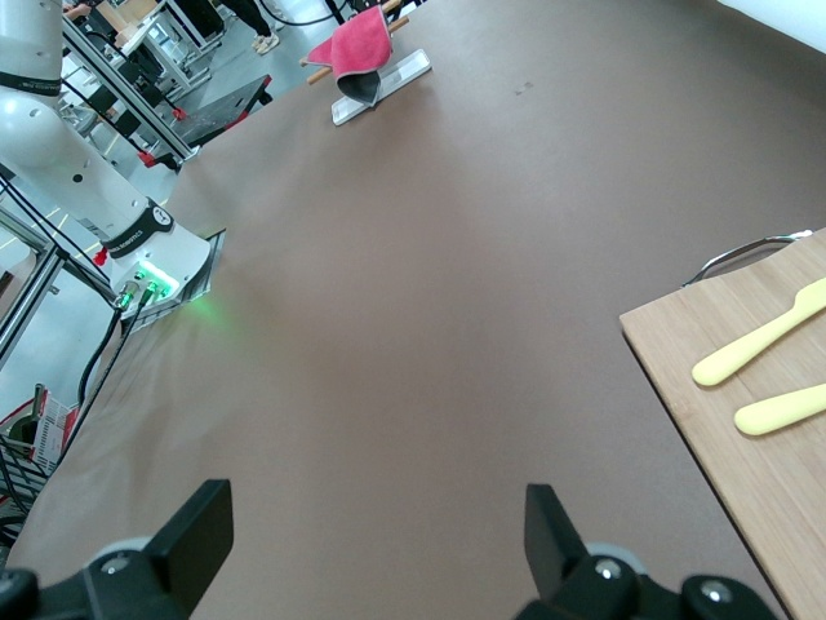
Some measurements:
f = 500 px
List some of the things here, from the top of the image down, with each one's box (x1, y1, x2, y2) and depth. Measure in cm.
1. pink cloth: [307, 6, 392, 106], 97.0 cm
2. wooden cutting board: [621, 230, 826, 619], 33.2 cm
3. yellow plastic utensil: [692, 278, 826, 386], 38.6 cm
4. yellow plastic utensil: [734, 384, 826, 435], 35.3 cm

